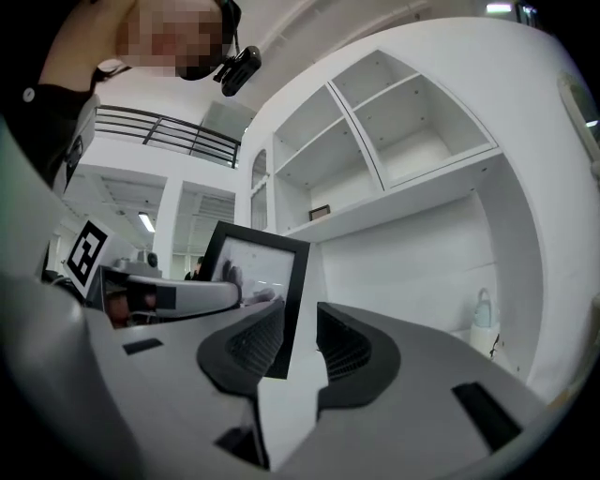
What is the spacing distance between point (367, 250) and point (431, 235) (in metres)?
0.245

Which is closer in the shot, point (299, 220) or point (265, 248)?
point (265, 248)

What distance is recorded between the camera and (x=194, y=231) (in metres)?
2.416

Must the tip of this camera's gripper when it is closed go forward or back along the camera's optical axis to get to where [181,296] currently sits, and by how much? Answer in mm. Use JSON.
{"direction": "back", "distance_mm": 19}

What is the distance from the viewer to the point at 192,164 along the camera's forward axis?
158.0cm

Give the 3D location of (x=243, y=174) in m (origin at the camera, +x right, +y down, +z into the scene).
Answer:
(-0.793, -0.862, 1.815)

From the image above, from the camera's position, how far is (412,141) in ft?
1.339

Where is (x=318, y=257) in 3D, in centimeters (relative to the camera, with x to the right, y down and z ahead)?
(9.1, 10.4, 69.8)

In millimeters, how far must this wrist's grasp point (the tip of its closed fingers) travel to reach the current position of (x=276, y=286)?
40

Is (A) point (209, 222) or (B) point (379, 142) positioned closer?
(B) point (379, 142)

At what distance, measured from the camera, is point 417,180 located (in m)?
0.234

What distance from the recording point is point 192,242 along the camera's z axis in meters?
2.565

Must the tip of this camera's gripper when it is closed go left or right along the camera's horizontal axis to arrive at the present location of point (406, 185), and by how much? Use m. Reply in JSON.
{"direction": "right", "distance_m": 0.233}

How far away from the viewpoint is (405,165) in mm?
438

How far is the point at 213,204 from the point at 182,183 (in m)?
0.702

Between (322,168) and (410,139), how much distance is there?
0.403 meters

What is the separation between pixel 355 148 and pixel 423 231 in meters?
0.413

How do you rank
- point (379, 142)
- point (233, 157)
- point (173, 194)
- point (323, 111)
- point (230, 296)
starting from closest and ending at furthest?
point (230, 296)
point (379, 142)
point (323, 111)
point (173, 194)
point (233, 157)

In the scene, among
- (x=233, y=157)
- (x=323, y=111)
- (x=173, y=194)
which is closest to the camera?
(x=323, y=111)

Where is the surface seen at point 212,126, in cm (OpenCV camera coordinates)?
(-200.1, -252.2, 244.2)

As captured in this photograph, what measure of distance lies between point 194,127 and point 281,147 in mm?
2528

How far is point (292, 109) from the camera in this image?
111.6 cm

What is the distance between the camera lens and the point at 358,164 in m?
0.586

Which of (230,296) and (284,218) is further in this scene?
(284,218)

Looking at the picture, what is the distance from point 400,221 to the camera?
1.514 feet

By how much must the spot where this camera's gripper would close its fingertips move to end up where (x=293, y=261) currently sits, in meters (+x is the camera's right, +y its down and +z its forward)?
(0.000, -0.026, 0.050)

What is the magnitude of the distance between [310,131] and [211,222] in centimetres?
245.8
